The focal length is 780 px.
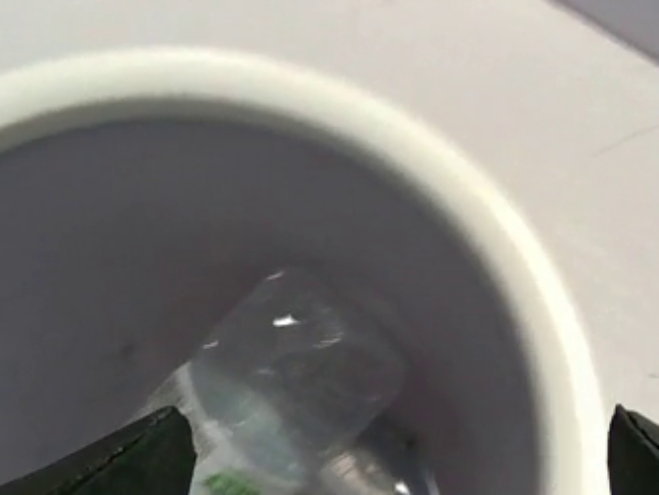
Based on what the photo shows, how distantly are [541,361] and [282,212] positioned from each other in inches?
5.10

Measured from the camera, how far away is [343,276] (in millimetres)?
323

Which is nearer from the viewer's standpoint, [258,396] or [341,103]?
[341,103]

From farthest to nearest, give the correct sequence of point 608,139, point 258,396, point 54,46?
1. point 54,46
2. point 608,139
3. point 258,396

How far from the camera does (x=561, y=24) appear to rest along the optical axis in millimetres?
598

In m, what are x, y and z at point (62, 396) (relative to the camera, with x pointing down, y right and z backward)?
(0.066, -0.115, -0.347)

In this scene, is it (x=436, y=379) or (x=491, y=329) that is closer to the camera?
(x=491, y=329)

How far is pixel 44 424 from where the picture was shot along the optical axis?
1.122ft

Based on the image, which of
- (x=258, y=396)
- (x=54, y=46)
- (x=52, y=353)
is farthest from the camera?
(x=54, y=46)

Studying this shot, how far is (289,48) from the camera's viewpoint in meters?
0.61

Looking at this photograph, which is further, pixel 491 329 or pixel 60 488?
pixel 491 329

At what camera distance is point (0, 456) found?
0.33 metres

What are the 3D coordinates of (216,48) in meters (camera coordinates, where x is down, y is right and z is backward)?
(-0.147, -0.082, -0.615)

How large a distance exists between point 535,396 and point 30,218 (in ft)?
0.62

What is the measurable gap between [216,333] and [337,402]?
59mm

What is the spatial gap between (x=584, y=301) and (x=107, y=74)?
0.35 m

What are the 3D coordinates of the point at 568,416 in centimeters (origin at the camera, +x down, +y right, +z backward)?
(4.6, 6.5, -20.2)

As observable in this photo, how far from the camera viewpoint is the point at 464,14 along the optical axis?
61.0 centimetres

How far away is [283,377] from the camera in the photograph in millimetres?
318

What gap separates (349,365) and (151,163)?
110mm

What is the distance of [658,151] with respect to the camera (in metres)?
0.54

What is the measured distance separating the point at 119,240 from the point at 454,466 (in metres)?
0.20

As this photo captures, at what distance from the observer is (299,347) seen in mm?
320
